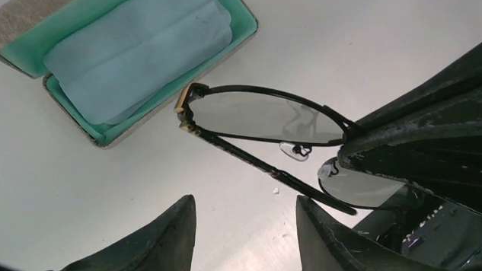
Straight-line range from the fingertips to the sunglasses at pixel (260, 116): 0.05m.
Lining my fingers up with the light blue cloth at pixel (138, 48) takes a sideways move of 0.08m to the left.
With respect to the gripper tips, the lateral displacement of the grey-brown case at pixel (1, 25) is 0.12m to the left.
The forward offset of the grey-brown case at pixel (1, 25) from the gripper's fingertips along the approach axis is 0.08m.
Depth-wise, along the approach, the light blue cloth at pixel (138, 48) lies in front of the fingers by 0.15m.
